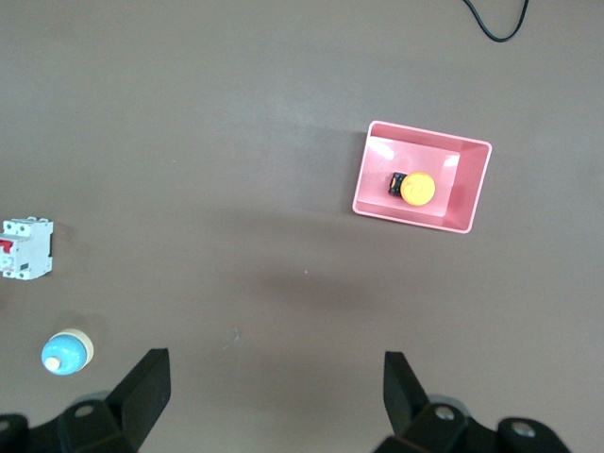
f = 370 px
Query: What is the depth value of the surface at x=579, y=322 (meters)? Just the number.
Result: 0.522
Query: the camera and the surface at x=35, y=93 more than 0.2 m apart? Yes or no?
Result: yes
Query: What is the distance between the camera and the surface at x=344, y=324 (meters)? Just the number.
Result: 0.531
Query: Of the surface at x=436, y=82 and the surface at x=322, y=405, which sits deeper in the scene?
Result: surface at x=322, y=405
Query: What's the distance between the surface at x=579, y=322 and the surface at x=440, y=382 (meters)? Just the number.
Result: 0.217
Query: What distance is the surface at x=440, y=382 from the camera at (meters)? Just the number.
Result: 0.543
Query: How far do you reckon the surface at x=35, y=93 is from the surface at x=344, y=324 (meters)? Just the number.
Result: 0.531
